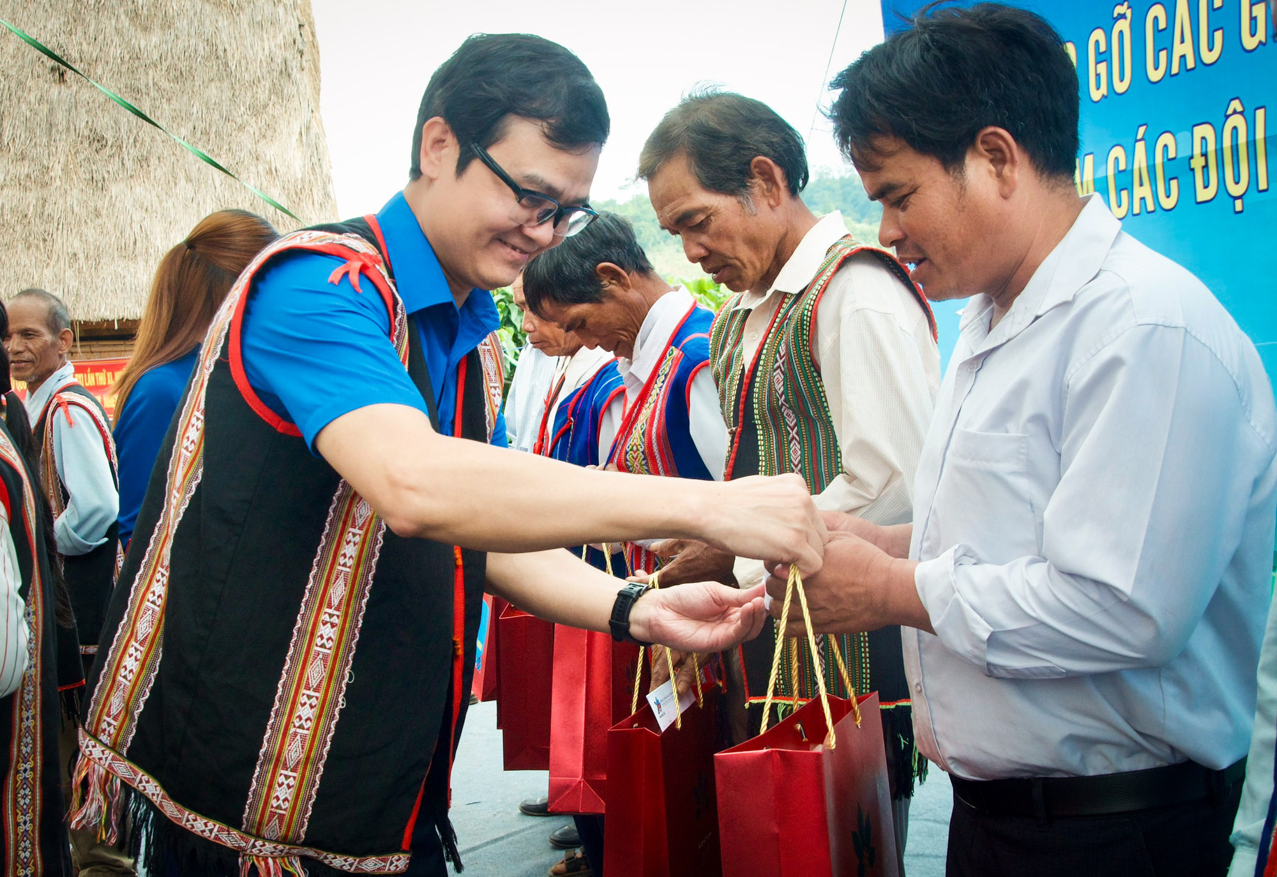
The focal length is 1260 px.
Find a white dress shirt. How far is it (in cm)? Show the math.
Position in the image: (858, 376)
Edges: (838, 213), (878, 522)
Span in the image = sqrt((878 - 838)^2 + (522 - 213)^2) = 312 px
Actual span ≈ 34.8 cm
Depth = focal length * actual span / span in the image = 1260 * 34.8 / 312 = 140.5 cm
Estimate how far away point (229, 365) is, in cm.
106.2
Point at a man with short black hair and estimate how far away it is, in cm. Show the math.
Position in the image: (797, 368)
Edges: (735, 98), (899, 849)
Span in the image = sqrt((899 - 735)^2 + (849 - 98)^2) = 769 px
Actual span ≈ 92.0 cm
Depth = focal length * actual span / span in the image = 1260 * 92.0 / 769 = 150.7 cm
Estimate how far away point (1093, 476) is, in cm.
98.7
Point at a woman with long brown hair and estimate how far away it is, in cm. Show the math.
Position in the image: (176, 340)
Edges: (120, 542), (230, 210)
Span in the image = sqrt((230 - 120)^2 + (542 - 210)^2) = 350 px
Actual span ≈ 55.6 cm
Depth = focal length * actual span / span in the image = 1260 * 55.6 / 350 = 200.2 cm
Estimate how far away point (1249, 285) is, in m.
1.63
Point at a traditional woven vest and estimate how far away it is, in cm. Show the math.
Position in the image: (790, 444)
Edges: (783, 298), (802, 701)
Span in the image = sqrt((802 - 783)^2 + (701 - 298)^2) = 403 px
Actual span ≈ 48.2 cm
Depth = focal length * actual span / span in the image = 1260 * 48.2 / 403 = 150.7 cm
